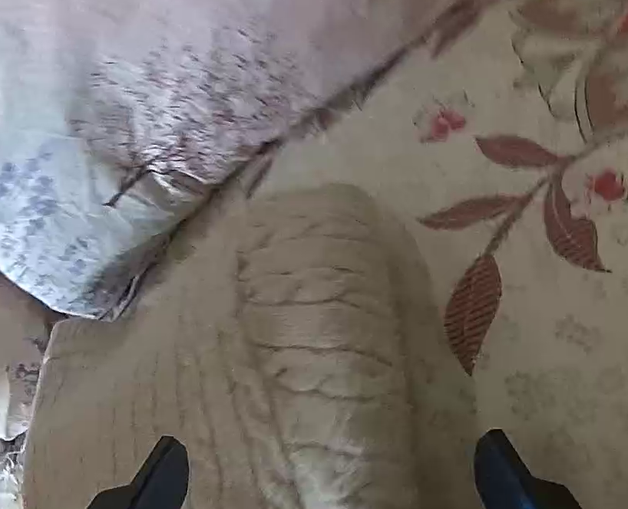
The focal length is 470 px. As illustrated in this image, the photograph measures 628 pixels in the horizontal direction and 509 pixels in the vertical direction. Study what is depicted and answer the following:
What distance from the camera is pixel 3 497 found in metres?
0.453

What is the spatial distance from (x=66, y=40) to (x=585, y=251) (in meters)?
0.224

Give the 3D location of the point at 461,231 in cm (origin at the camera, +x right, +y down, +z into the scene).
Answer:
(5.1, -0.9, 15.9)

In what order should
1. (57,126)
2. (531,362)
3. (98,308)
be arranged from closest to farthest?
(531,362), (57,126), (98,308)

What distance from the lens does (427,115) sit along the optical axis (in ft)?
0.635

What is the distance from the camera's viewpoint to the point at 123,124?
0.222 metres

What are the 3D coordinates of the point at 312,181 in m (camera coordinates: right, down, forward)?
(-0.001, -0.036, 0.227)

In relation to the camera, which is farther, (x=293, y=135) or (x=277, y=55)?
(x=293, y=135)

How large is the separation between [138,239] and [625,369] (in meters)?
0.264

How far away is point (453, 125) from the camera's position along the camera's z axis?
182 millimetres

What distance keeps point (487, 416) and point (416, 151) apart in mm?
111

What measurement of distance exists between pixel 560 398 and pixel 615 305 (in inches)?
1.21

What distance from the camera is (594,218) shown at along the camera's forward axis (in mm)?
126

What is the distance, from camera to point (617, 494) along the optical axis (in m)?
0.089

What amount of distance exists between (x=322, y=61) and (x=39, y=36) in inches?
5.30

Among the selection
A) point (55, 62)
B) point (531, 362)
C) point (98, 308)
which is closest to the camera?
point (531, 362)

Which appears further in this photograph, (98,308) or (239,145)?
(98,308)

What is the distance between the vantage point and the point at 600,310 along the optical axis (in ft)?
0.376

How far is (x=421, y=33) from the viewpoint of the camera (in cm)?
20.9

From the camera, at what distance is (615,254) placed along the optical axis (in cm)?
11.8

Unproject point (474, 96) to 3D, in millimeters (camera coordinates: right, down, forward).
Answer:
(65, -67, 179)

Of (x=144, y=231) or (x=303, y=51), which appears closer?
(x=303, y=51)

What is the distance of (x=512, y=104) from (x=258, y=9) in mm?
111
